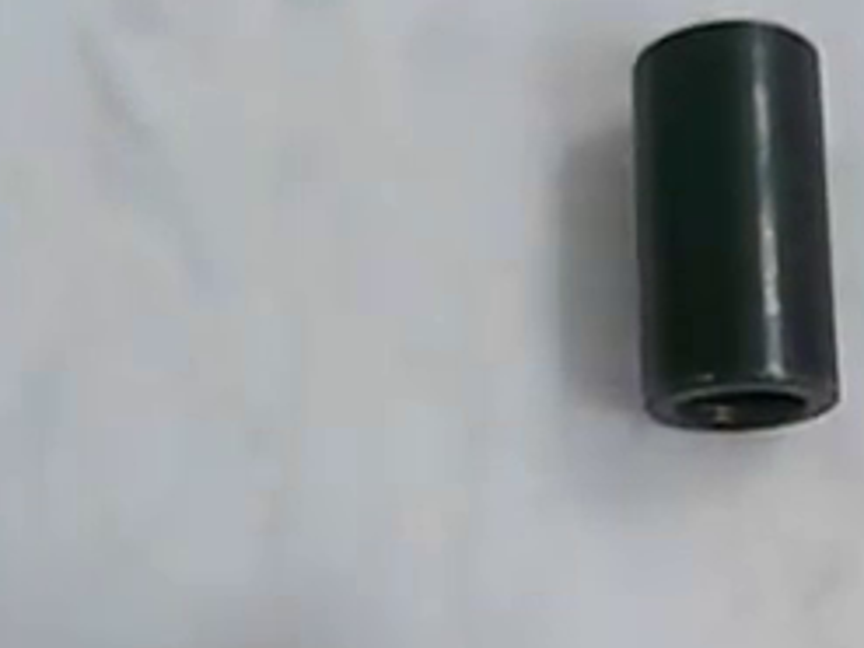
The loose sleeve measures 0.7 inches across.
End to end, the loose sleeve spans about 1.5 inches.
